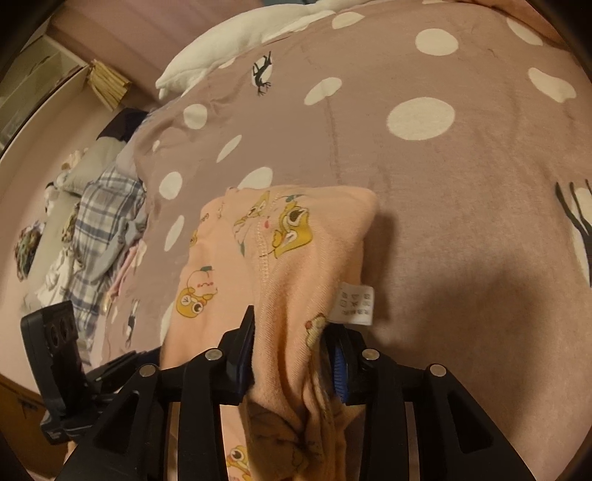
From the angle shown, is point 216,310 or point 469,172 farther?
point 216,310

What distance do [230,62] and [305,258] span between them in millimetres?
563

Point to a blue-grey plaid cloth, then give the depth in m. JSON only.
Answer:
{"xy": [107, 229], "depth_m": 0.650}

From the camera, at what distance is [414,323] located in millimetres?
99

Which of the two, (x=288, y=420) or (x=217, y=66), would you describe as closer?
(x=288, y=420)

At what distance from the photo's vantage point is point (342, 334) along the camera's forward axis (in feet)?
0.289

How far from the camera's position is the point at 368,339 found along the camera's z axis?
4.31 inches

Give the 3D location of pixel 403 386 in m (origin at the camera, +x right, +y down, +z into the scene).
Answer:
(0.039, 0.048, 0.065)

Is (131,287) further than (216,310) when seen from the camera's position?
Yes

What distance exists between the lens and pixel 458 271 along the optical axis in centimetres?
9.4

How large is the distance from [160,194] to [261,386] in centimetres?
54.1

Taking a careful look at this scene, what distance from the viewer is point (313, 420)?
0.247ft

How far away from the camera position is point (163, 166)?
47.4 centimetres

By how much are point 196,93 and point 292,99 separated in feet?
0.929

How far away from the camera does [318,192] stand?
119 millimetres

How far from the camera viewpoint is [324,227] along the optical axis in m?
0.098

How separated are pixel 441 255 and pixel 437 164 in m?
0.067

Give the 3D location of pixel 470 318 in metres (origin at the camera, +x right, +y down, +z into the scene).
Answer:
(0.083, 0.031, 0.081)
